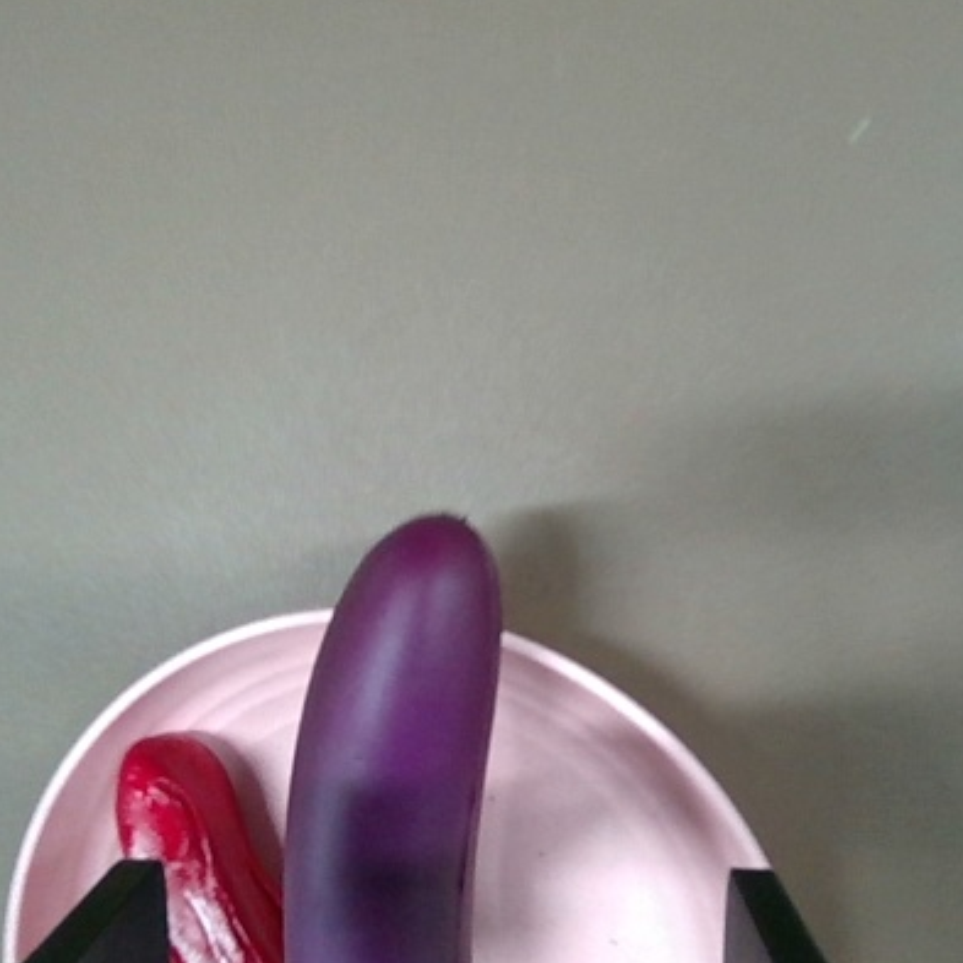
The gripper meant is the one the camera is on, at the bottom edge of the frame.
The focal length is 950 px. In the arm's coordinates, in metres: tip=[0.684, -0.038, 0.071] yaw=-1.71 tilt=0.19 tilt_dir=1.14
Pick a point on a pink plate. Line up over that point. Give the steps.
Pink plate: pixel (623, 873)
Where the gripper would land: (469, 887)
Gap right in the image ≈ 0.025 m
Gap up in the image ≈ -0.016 m
Image right, in the arm's axes = (cos(yaw), sin(yaw)) = (cos(-1.71), sin(-1.71)) = (-0.139, -0.990)
Image up, in the arm's axes = (-sin(yaw), cos(yaw)) = (0.990, -0.139)
Move = gap right × image right + gap up × image up = 0.025 × (-0.139, -0.990) + (-0.016) × (0.990, -0.139) = (-0.019, -0.023) m
New position = tip + move = (0.684, -0.038) + (-0.019, -0.023) = (0.665, -0.061) m
Distance to move = √((-0.019)² + (-0.023)²) = 0.030 m
Lined up to begin with (within 0.02 m)? 0.030 ≥ 0.02, so no
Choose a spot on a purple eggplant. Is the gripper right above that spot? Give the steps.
Purple eggplant: pixel (390, 822)
Where the gripper would land: (469, 887)
Gap right in the image ≈ -0.011 m
Gap up in the image ≈ 0.017 m
Image right, in the arm's axes = (cos(yaw), sin(yaw)) = (cos(-1.71), sin(-1.71)) = (-0.139, -0.990)
Image up, in the arm's axes = (-sin(yaw), cos(yaw)) = (0.990, -0.139)
Move = gap right × image right + gap up × image up = -0.011 × (-0.139, -0.990) + 0.017 × (0.990, -0.139) = (0.018, 0.009) m
New position = tip + move = (0.684, -0.038) + (0.018, 0.009) = (0.702, -0.029) m
Distance to move = √(0.018² + 0.009²) = 0.02012 m
Lined up (within 0.02 m)? 0.02012 ≥ 0.02, so no
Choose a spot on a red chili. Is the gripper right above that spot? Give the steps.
Red chili: pixel (207, 932)
Where the gripper would land: (469, 887)
Gap right in the image ≈ -0.069 m
Gap up in the image ≈ -0.024 m
Image right, in the arm's axes = (cos(yaw), sin(yaw)) = (cos(-1.71), sin(-1.71)) = (-0.139, -0.990)
Image up, in the arm's axes = (-sin(yaw), cos(yaw)) = (0.990, -0.139)
Move = gap right × image right + gap up × image up = -0.069 × (-0.139, -0.990) + (-0.024) × (0.990, -0.139) = (-0.014, 0.072) m
New position = tip + move = (0.684, -0.038) + (-0.014, 0.072) = (0.670, 0.034) m
Distance to move = √((-0.014)² + 0.072²) = 0.073 m
Lined up (within 0.02 m)? 0.073 ≥ 0.02, so no
